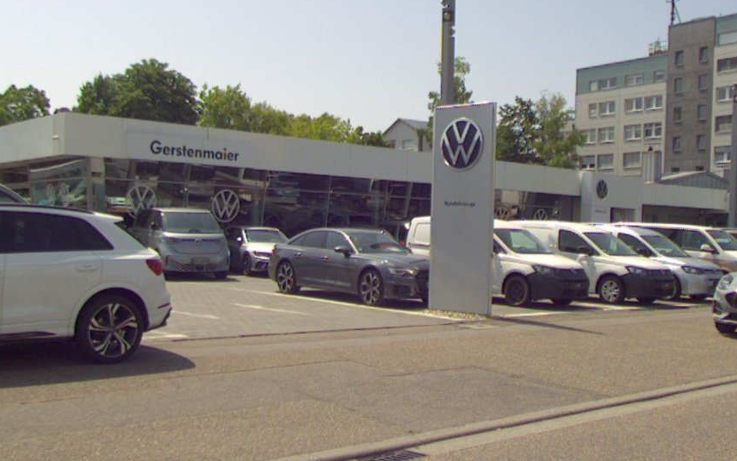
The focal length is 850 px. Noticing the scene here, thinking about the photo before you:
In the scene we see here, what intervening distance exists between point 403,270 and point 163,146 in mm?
11982

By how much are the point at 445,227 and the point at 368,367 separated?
6.77 meters

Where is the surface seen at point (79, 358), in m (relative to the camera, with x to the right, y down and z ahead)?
(-3.08, 1.31, 9.02)

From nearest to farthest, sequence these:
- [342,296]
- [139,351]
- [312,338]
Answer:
[139,351]
[312,338]
[342,296]

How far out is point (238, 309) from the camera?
15439 millimetres

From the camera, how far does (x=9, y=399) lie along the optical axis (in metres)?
7.07

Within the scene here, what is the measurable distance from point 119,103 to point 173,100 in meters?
4.92

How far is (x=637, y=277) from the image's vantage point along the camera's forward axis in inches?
752

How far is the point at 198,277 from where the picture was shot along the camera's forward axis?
2320cm

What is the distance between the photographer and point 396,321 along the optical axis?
13844 mm

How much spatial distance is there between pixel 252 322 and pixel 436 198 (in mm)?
4646

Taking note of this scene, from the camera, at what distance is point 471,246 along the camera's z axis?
15.6 m

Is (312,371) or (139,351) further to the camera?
(139,351)

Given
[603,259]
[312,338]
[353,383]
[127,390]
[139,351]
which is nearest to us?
[127,390]

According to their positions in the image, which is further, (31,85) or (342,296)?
(31,85)

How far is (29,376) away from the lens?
7920 mm

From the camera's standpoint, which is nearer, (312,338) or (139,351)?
(139,351)

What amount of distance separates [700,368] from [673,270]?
11.3 m

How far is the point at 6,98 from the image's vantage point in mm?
76149

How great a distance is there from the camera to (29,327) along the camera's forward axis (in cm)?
832

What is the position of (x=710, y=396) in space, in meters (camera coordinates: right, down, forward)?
(3.50, 1.64, 8.79)

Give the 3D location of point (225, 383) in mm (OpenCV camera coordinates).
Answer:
(-1393, 1425, 8234)

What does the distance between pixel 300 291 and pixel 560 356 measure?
9.23 m
